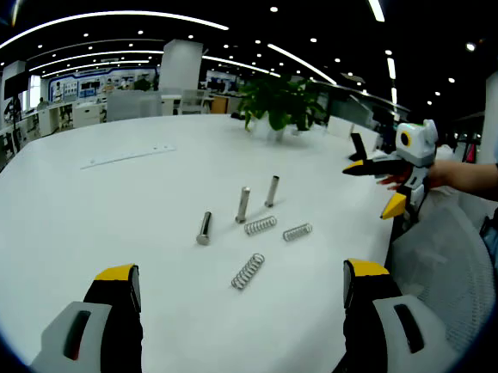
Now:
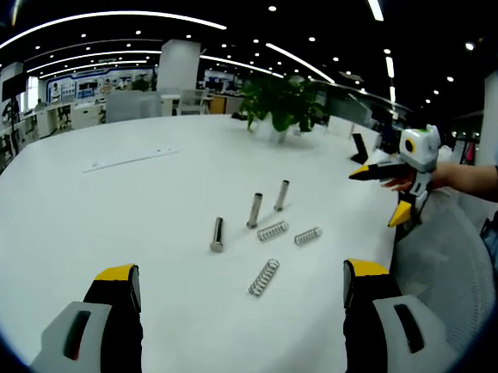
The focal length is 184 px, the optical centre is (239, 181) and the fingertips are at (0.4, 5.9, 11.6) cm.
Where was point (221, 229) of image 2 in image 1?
[209, 222]
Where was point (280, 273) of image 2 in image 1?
[265, 268]
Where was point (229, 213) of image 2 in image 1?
[218, 208]
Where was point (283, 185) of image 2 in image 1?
[273, 181]
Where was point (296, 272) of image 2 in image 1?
[283, 267]
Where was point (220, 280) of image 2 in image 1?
[204, 272]
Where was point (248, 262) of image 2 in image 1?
[233, 255]
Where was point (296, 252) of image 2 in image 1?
[283, 247]
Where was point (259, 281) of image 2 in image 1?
[242, 274]
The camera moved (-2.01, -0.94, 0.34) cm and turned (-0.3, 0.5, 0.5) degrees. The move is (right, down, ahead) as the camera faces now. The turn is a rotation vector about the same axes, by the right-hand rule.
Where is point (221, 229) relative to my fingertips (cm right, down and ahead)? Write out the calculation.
Same point in image 1: (209, 222)
Lens distortion: too large to triangulate
Estimated depth ≈ 26.9 cm
Right of the camera = (x - centre x) * depth / focal length = (221 - 239) * 26.9 / 184 = -2.6 cm
Down from the camera = (y - centre y) * depth / focal length = (229 - 181) * 26.9 / 184 = 7.0 cm
From the fingertips = (right, down, depth) - fingertips = (-2.6, 7.0, 26.9) - (0.4, 5.9, 11.6) = (-3.0, 1.1, 15.3) cm
Between the fingers? no
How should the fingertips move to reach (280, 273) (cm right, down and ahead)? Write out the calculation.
Same point in image 1: (265, 268)
Lens distortion: too large to triangulate
Estimated depth ≈ 20.9 cm
Right of the camera ≈ 5.3 cm
Down from the camera ≈ 11.7 cm
From the fingertips = (right, down, depth) - fingertips = (5.3, 11.7, 20.9) - (0.4, 5.9, 11.6) = (4.9, 5.8, 9.3) cm
Between the fingers? no
